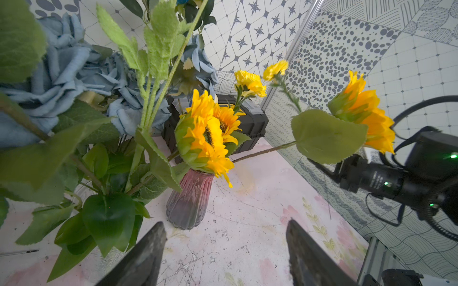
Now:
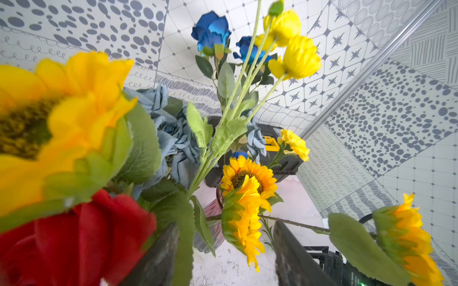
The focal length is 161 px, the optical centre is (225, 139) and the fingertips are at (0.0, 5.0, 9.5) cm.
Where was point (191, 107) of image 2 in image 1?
[105, 14]
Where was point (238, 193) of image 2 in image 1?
[191, 111]
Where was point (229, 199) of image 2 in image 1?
[182, 119]
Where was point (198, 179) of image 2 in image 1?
[146, 119]
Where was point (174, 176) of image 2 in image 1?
[117, 125]
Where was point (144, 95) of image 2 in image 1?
[46, 24]
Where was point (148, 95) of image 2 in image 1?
[52, 25]
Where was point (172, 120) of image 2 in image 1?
[97, 55]
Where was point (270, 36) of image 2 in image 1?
out of view
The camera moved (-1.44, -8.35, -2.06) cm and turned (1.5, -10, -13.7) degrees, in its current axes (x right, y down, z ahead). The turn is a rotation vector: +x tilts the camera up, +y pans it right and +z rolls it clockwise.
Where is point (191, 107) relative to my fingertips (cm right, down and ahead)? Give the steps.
Same point in image 1: (105, 14)
Lens distortion: small
With the camera's turn undone = (105, 14) rotated by (-1.5, 10, 13.7) degrees = (173, 12)
Shift in y = 12 - 107 = -95 px
Pixels from centre = 12 - 139 = -127 px
Depth = (focal length · move down - pixels from centre · move ahead) / shift = (161 · (-8.35) - (-127) · (-2.06)) / (-95) = (-1344.35 - 261.62) / (-95) = -1605.97 / (-95) = 16.9 cm
Right of the camera ≈ -3.6 cm
Down from the camera ≈ -3.1 cm
From the fingertips = (right, down, depth) - fingertips = (-3.6, -3.1, 16.9) - (0.0, 5.0, 9.5) = (-3.6, -8.1, 7.4) cm
If I closed now, would that point be between the fingertips? no
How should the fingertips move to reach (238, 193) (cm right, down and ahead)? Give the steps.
Same point in image 1: (191, 111)
Lens distortion: small
With the camera's turn undone = (191, 111) rotated by (-1.5, 10, 13.7) degrees = (226, 112)
Shift in y = 112 - 193 = -81 px
Pixels from centre = 112 - 139 = -27 px
Depth = (focal length · move down - pixels from centre · move ahead) / shift = (161 · (-8.35) - (-27) · (-2.06)) / (-81) = (-1344.35 - 55.62) / (-81) = -1399.97 / (-81) = 17.3 cm
Right of the camera ≈ 1.4 cm
Down from the camera ≈ 5.5 cm
From the fingertips = (right, down, depth) - fingertips = (1.4, 5.5, 17.3) - (0.0, 5.0, 9.5) = (1.4, 0.5, 7.8) cm
If I closed now, would that point be between the fingertips? no
